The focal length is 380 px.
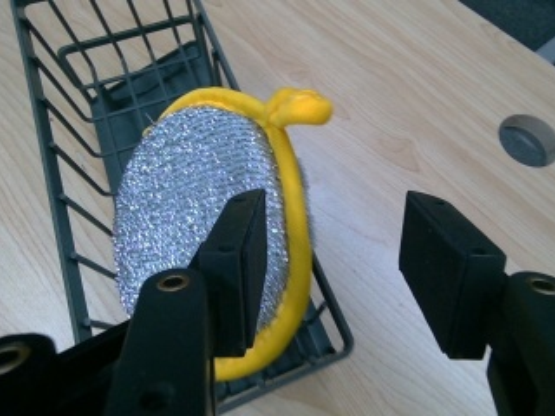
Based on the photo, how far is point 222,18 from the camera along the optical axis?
13.20 inches

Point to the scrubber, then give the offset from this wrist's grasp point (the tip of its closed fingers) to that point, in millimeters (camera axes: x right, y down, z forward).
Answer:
(189,189), offset (-51, -14, 38)

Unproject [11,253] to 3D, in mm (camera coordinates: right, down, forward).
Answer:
(-173, 30, 257)

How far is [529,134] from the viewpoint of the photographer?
11.73 inches

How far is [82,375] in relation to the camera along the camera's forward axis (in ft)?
0.216

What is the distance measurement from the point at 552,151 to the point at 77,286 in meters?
0.336

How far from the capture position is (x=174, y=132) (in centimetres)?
15.7

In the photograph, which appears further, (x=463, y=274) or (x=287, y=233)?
(x=287, y=233)

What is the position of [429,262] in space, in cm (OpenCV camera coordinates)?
(3.6, 1.3, 8.6)

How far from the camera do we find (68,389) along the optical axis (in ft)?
0.208

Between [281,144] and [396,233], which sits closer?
[281,144]

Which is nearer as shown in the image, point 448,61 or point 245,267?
point 245,267

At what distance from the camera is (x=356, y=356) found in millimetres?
227

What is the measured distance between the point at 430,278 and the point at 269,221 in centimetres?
4.7

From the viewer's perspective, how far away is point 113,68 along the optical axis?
0.316 meters

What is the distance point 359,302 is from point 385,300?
1.7 centimetres

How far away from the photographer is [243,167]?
0.439 feet

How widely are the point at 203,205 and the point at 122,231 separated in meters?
0.050
